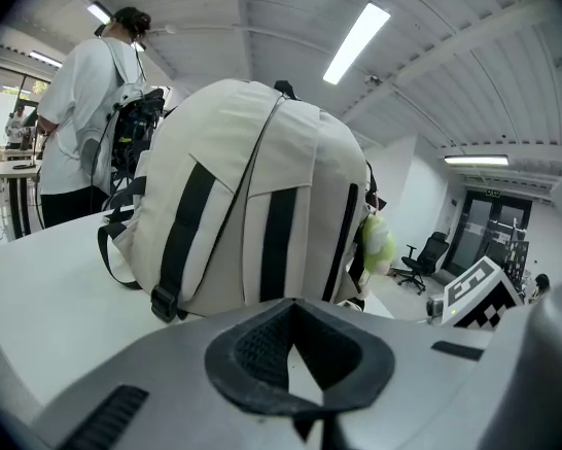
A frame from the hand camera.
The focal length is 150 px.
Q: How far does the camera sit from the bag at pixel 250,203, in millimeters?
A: Close to 153 millimeters.
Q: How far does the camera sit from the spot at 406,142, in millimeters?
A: Close to 2493 millimeters.
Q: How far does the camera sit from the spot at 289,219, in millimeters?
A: Close to 155 millimeters.
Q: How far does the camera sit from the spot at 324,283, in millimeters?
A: Close to 184 millimeters.
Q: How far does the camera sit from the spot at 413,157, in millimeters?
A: Close to 2320 millimeters.
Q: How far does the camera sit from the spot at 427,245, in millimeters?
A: Close to 2405 millimeters.
